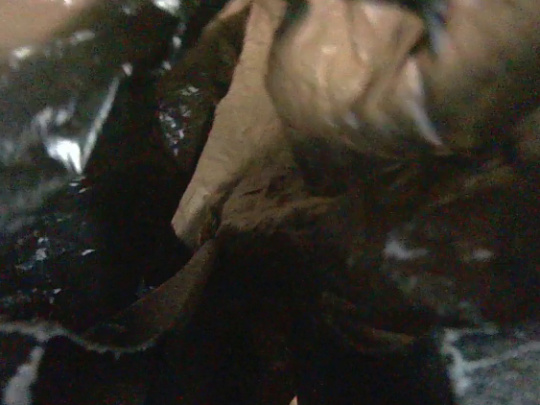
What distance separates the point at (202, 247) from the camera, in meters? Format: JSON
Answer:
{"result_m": 0.137}
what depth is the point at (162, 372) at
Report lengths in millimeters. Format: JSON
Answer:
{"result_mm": 59}
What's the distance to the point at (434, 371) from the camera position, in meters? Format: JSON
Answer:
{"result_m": 0.036}
